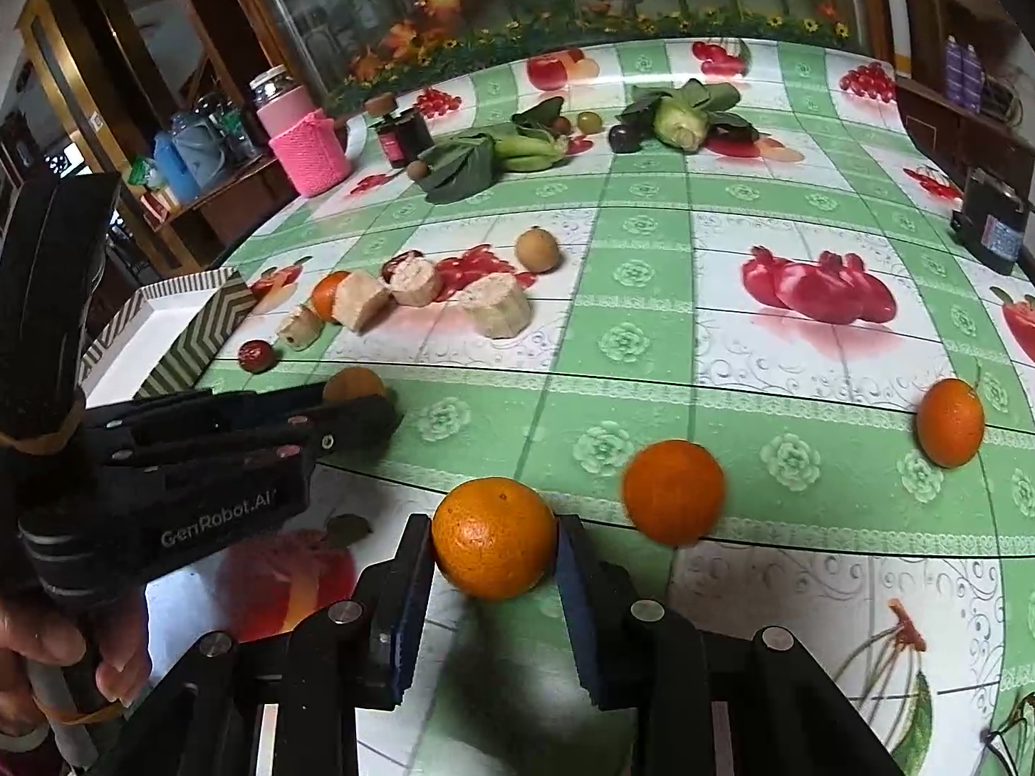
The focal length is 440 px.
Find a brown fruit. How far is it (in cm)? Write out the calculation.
Pixel: (353, 383)
Edge pixels: (324, 386), (383, 381)
Span in pixels = sqrt((383 - 324)**2 + (386 - 381)**2) = 59 px
Physical span ~ 2.6 cm
Depth = focal length * physical span / span in pixels = 440 * 2.6 / 59 = 19.4 cm
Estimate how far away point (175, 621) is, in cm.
15.4
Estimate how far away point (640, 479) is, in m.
0.118
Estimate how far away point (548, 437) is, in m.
0.162
